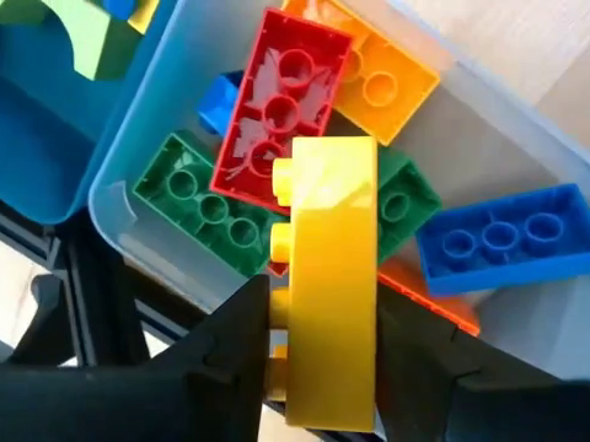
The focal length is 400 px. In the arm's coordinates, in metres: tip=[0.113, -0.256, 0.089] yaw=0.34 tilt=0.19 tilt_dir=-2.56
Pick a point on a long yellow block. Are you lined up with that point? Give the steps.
Long yellow block: pixel (331, 276)
Spot straight below the gripper: (303, 294)
Error right in the picture ≈ 0.007 m
Error up in the picture ≈ 0.018 m
Picture right, in the arm's axes = (cos(yaw), sin(yaw)) = (cos(0.34), sin(0.34)) = (0.943, 0.333)
Picture up, in the arm's axes = (-sin(yaw), cos(yaw)) = (-0.333, 0.943)
Move = error right × picture right + error up × picture up = 0.007 × (0.943, 0.333) + 0.018 × (-0.333, 0.943) = (0.001, 0.019) m
Goal = tip + move = (0.113, -0.256) + (0.001, 0.019) = (0.114, -0.237) m
Distance to move = √(0.001² + 0.019²) = 0.019 m
Lined up (within 0.02 m)? 0.019 < 0.02, so yes
